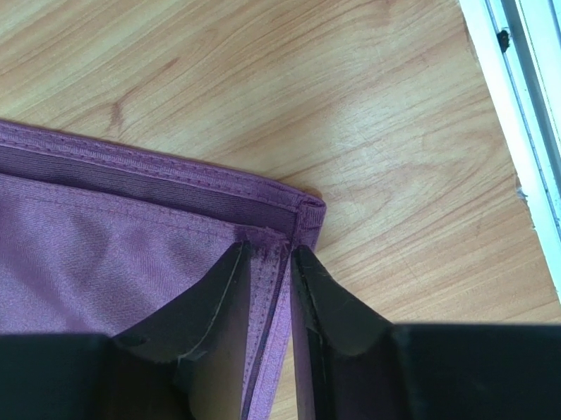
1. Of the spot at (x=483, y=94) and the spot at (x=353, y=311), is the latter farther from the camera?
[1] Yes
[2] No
[2]
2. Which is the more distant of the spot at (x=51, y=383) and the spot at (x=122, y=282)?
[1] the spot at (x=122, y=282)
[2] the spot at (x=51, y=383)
[1]
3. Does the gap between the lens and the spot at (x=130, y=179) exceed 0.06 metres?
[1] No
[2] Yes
[2]
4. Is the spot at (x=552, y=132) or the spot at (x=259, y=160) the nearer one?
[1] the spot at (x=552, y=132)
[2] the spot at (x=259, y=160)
[2]
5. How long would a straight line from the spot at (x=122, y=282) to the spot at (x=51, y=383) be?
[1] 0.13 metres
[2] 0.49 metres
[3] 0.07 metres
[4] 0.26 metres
[1]
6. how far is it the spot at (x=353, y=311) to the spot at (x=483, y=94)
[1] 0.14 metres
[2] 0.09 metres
[2]
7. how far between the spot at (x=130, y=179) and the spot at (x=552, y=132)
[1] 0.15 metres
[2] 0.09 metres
[1]
